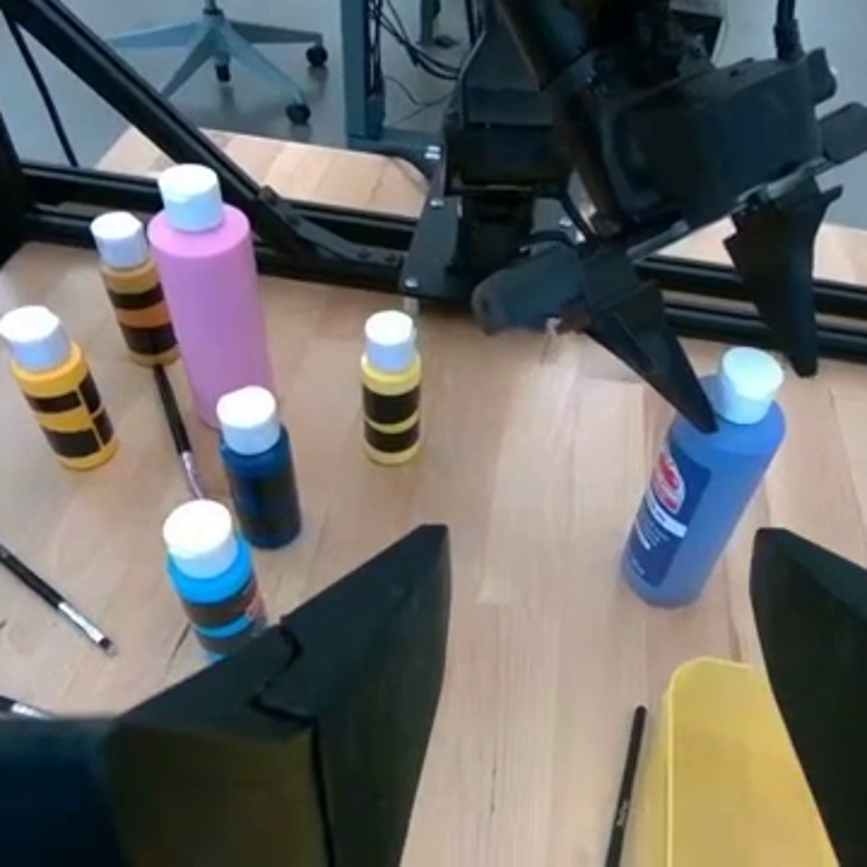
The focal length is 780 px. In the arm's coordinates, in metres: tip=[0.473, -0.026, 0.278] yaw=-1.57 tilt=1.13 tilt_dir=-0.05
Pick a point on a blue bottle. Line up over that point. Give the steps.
Blue bottle: pixel (699, 482)
Going straight down, the gripper lands: below the image
Offset right in the image ≈ 0.084 m
Offset up in the image ≈ 0.167 m
Image right, in the arm's axes = (cos(yaw), sin(yaw)) = (cos(-1.57), sin(-1.57)) = (0.001, -1.000)
Image up, in the arm's axes = (-sin(yaw), cos(yaw)) = (1.000, 0.001)
Move = offset right × image right + offset up × image up = 0.084 × (0.001, -1.000) + 0.167 × (1.000, 0.001) = (0.167, -0.084) m
New position = tip + move = (0.473, -0.026) + (0.167, -0.084) = (0.640, -0.110) m
Distance to move = √(0.167² + (-0.084)²) = 0.187 m
Lined up to begin with (within 0.02 m)? 0.187 ≥ 0.02, so no
